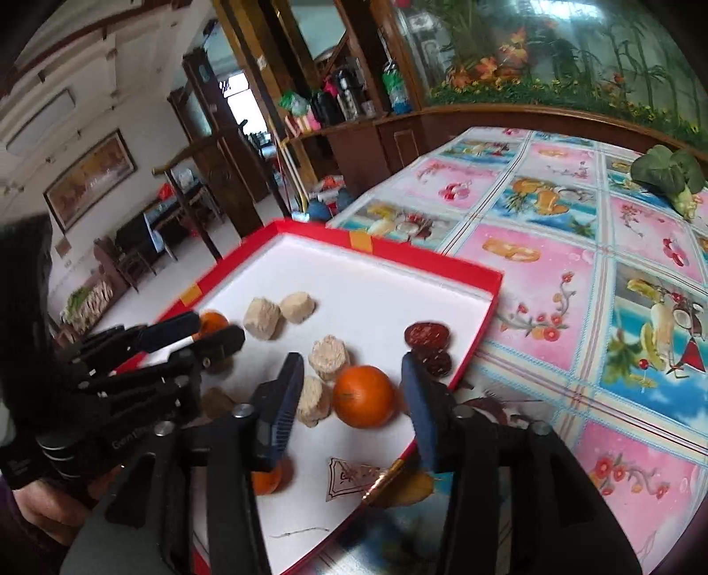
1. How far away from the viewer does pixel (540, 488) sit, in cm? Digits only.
4.1
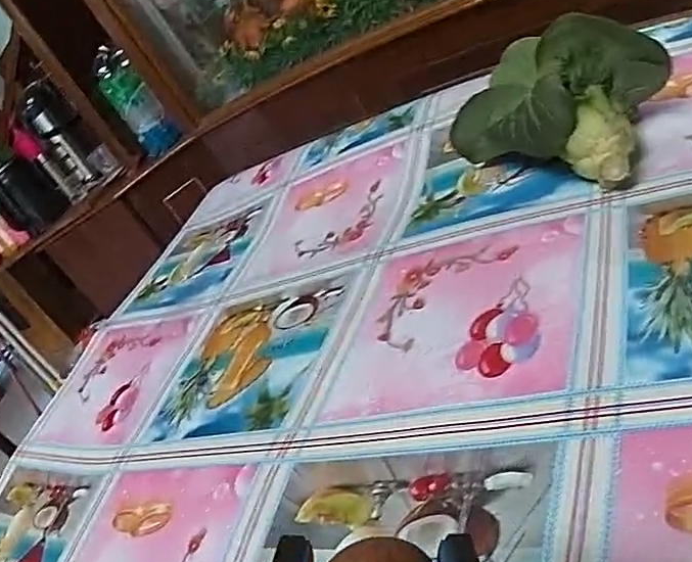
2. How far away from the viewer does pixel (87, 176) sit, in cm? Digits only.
178.5
